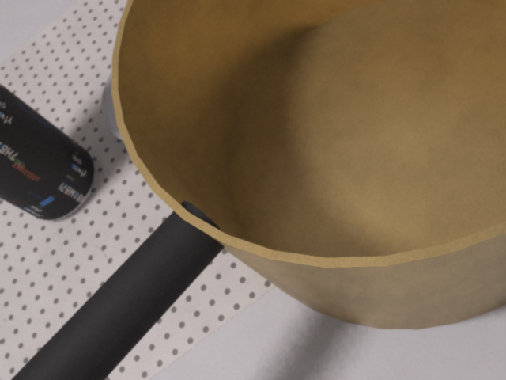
Report the point-to-point distance between the spot at pixel (482, 293) and the spot at pixel (478, 165). Use centimeters. Digits only.
Answer: 8.4
Would you say the spot at pixel (149, 223) or the spot at pixel (84, 38) is farther from the camera?
Answer: spot at pixel (84, 38)
What's the depth to the spot at pixel (482, 293) (centimeters)? Digits only.
Answer: 21.6
Which lies at the greater depth: the spot at pixel (130, 195) or the spot at pixel (478, 165)?
Answer: spot at pixel (130, 195)
